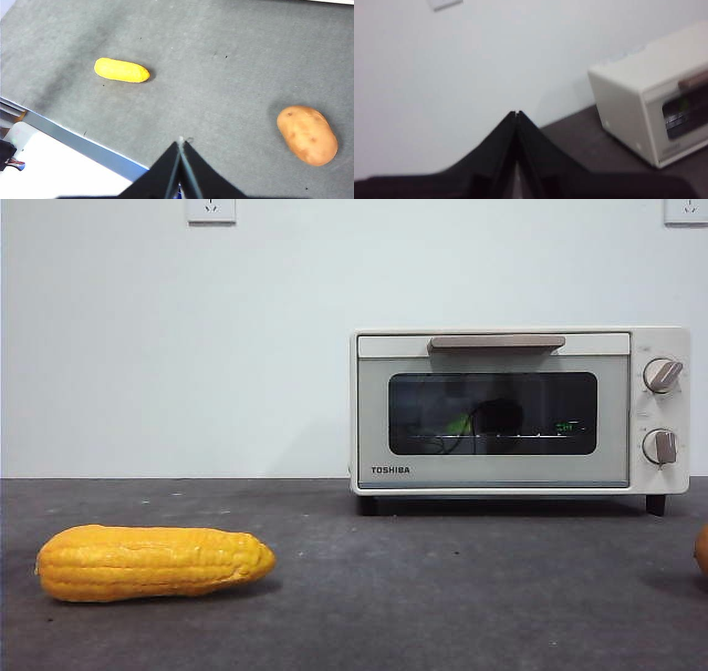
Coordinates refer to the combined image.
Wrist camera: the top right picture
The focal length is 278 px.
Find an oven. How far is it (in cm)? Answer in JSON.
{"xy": [649, 107], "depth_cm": 52.0}
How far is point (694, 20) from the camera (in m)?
0.98
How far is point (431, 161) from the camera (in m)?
0.86
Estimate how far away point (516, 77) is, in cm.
86.9
